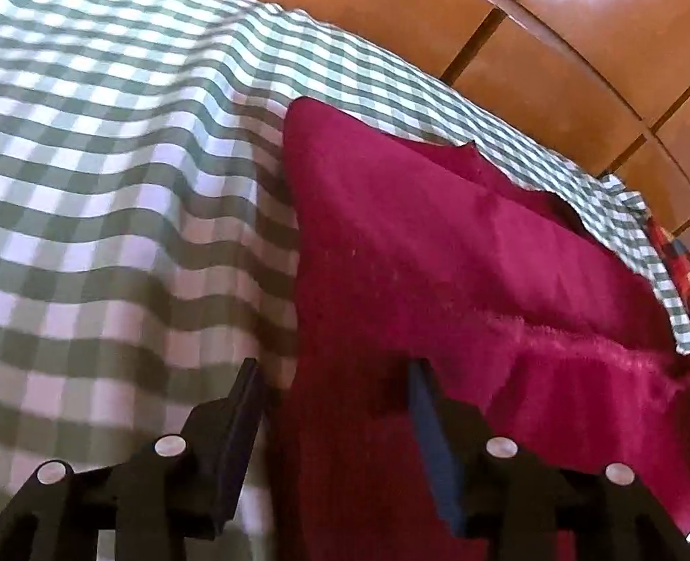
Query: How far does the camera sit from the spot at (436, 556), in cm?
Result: 11.0
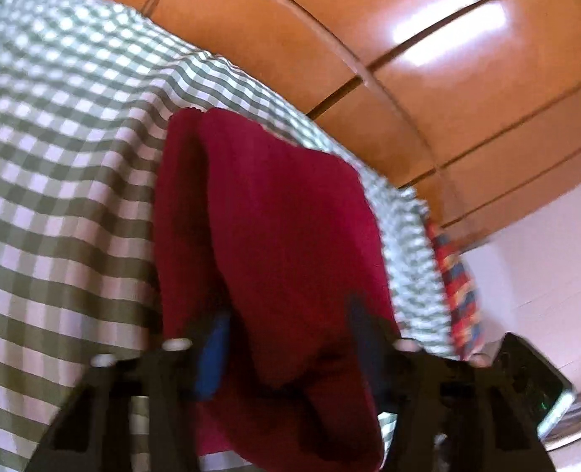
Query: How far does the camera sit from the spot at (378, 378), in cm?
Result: 7.7
